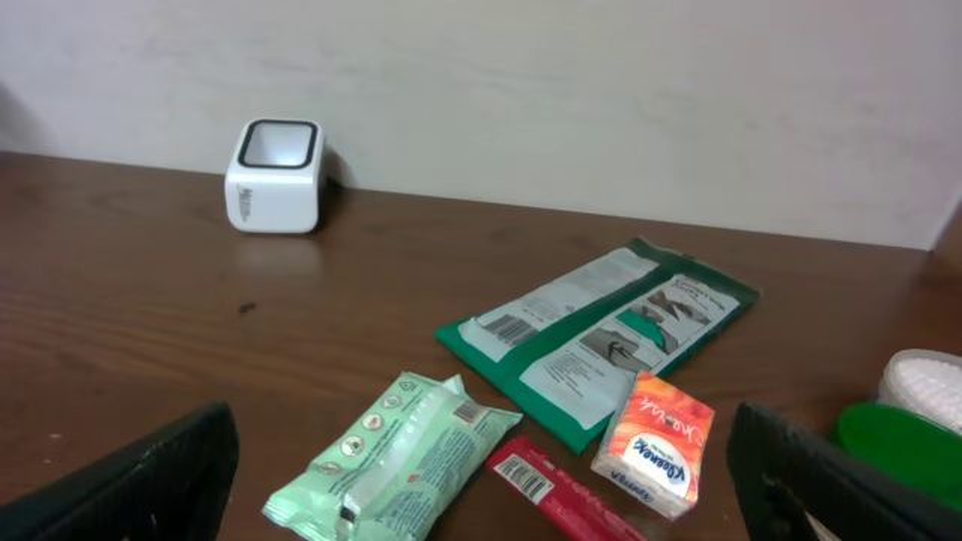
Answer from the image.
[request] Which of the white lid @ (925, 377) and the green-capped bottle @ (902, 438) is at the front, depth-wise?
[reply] Pretty sure it's the green-capped bottle.
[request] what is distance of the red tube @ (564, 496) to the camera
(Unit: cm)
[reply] Approximately 26.7 centimeters.
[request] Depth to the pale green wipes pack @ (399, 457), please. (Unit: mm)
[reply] Roughly 262 millimeters.
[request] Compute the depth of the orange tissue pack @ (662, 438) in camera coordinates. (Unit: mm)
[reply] It's roughly 272 millimeters from the lens.
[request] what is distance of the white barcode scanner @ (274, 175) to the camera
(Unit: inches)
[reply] It's about 18.9 inches away.
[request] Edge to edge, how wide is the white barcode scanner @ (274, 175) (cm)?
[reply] My estimate is 9.1 centimeters.
